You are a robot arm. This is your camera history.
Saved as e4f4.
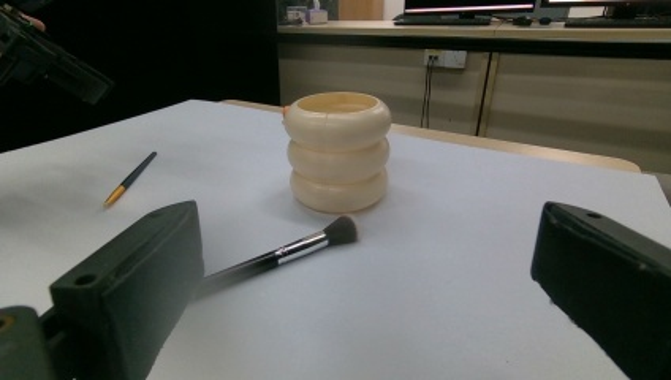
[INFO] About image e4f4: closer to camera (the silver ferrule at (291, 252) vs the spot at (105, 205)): The silver ferrule at (291, 252)
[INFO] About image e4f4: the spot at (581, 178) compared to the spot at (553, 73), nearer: The spot at (581, 178)
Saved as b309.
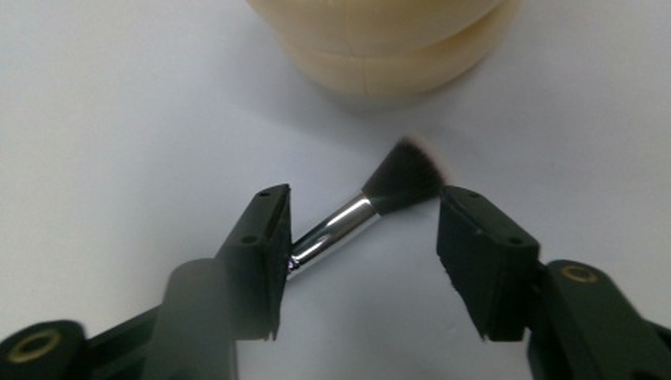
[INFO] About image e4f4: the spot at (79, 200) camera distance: 0.38 m
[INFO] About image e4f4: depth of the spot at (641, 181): 0.38 m
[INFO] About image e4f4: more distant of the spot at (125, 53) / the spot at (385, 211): The spot at (125, 53)
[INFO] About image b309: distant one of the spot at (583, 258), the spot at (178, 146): The spot at (178, 146)
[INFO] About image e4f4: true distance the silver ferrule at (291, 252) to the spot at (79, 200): 0.27 m
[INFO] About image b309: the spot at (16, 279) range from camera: 0.18 m
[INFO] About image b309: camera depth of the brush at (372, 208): 0.13 m
